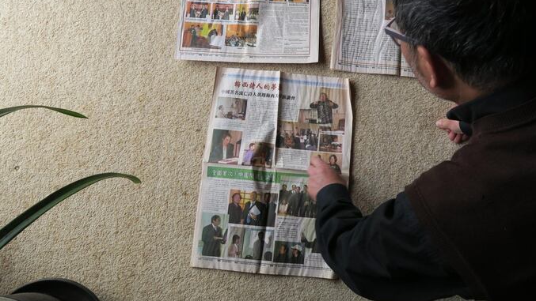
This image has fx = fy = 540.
Measure how far the newspaper located at (268, 170) and point (460, 170) are from each other. Answer in feet. Answer in JSON. Answer: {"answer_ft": 2.2}
I need to know: is the newspaper located at (268, 170) over 2 ft from the camera? Answer in JSON. Answer: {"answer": true}
What distance is point (222, 273) from the camera at in feet? Answer in JSON. Answer: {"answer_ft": 4.6}
How far is it from point (531, 84) over to point (222, 273) in feet? Answer in JSON. Answer: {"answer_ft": 3.0}
Report the depth value at point (334, 69). Answer in feet. Answer in JSON. Answer: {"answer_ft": 4.9}
How far does the camera sit from point (460, 170) in feet? Answer in JSON. Answer: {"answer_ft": 2.9}
